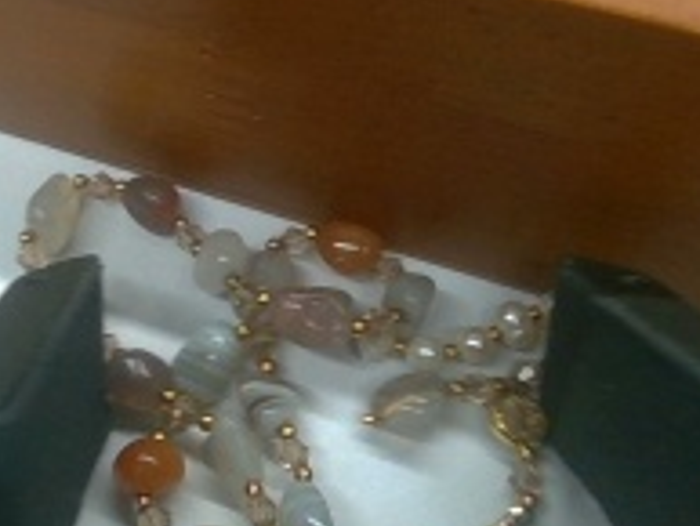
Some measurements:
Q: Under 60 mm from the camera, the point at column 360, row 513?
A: no
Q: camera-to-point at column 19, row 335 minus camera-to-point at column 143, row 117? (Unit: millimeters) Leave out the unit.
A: -37
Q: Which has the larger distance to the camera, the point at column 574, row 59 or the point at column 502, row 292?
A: point at column 502, row 292
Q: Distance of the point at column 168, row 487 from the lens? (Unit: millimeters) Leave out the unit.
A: 95
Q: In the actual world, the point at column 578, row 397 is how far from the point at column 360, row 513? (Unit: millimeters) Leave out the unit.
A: 31
